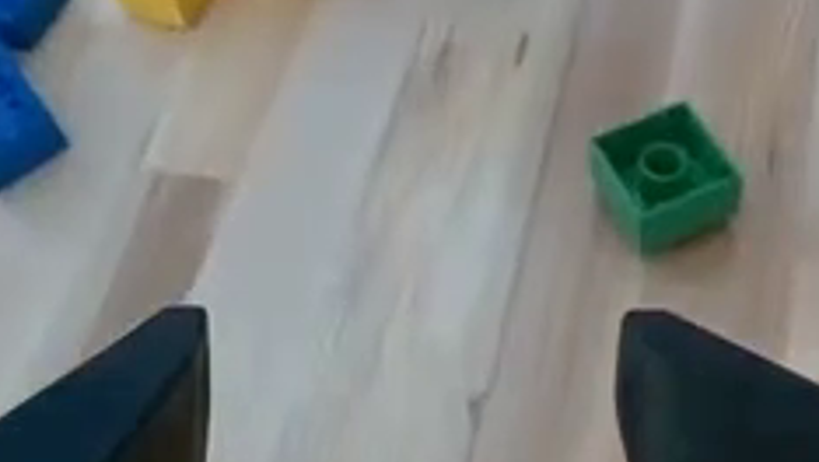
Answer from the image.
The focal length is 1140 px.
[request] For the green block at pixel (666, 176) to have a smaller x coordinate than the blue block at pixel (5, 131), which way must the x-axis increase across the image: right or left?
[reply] left
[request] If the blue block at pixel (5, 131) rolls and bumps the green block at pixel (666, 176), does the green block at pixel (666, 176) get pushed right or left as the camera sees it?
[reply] right
